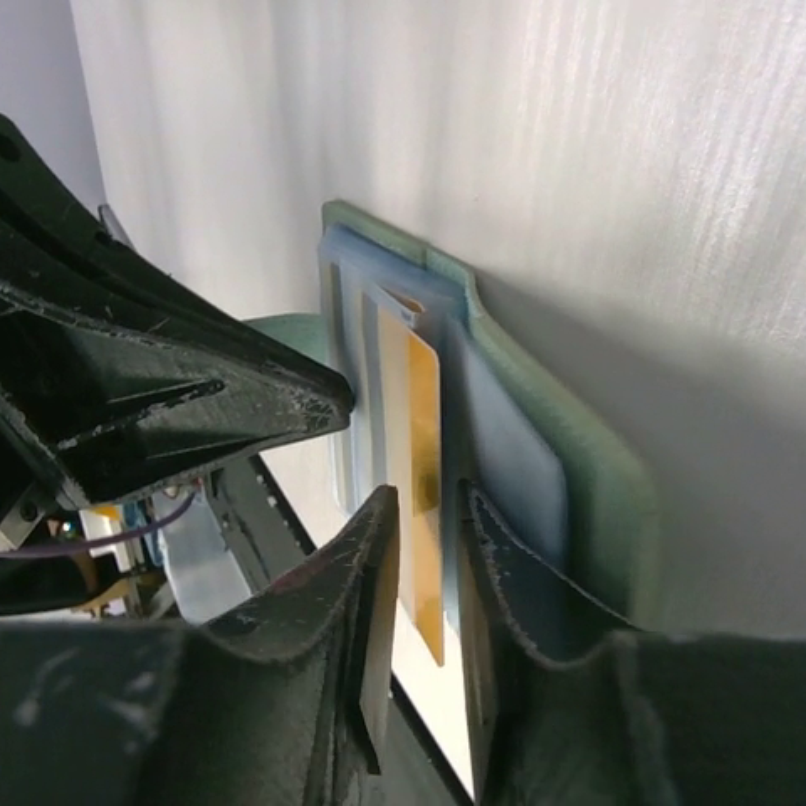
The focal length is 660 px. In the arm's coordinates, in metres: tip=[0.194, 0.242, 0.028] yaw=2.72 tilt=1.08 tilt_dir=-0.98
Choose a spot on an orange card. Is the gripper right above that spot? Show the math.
Orange card: pixel (408, 422)
Spot straight below the gripper: (439, 494)
Offset right in the picture ≈ -0.014 m
Offset up in the picture ≈ 0.012 m
Picture right, in the arm's axes = (cos(yaw), sin(yaw)) = (cos(2.72), sin(2.72)) = (-0.912, 0.409)
Picture up, in the arm's axes = (-sin(yaw), cos(yaw)) = (-0.409, -0.912)
Move = offset right × picture right + offset up × picture up = -0.014 × (-0.912, 0.409) + 0.012 × (-0.409, -0.912) = (0.008, -0.017) m
Target = tip + move = (0.194, 0.242) + (0.008, -0.017) = (0.202, 0.225) m
Length of the move = √(0.008² + (-0.017)²) = 0.019 m
Lined up (within 0.02 m)? 0.019 < 0.02, so yes
